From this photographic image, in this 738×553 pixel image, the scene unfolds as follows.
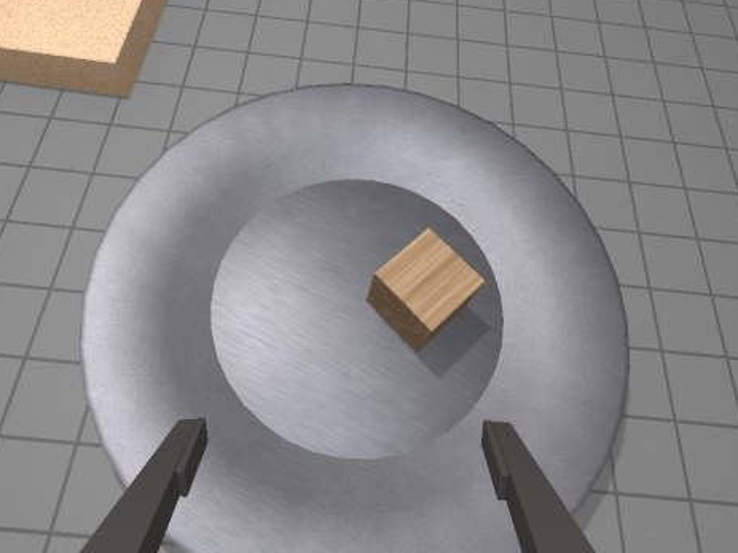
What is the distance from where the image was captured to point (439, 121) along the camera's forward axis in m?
0.322

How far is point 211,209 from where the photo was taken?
0.294m

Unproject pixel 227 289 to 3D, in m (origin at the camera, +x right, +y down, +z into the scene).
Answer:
(-0.076, 0.006, 0.283)

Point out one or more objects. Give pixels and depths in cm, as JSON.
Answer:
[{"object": "cube", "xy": [423, 289], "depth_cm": 25.4}, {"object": "plate", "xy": [321, 373], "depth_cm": 27.2}]

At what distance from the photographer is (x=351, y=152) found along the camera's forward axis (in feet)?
1.049

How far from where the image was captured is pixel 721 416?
291 millimetres

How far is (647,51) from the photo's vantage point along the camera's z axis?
394 millimetres

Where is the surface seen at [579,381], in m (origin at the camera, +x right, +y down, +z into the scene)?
(0.102, 0.051, 0.271)

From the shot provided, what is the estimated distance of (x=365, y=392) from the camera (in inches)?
10.65

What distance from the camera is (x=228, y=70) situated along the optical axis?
13.61 inches

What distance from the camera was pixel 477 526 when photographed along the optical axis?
0.241 meters
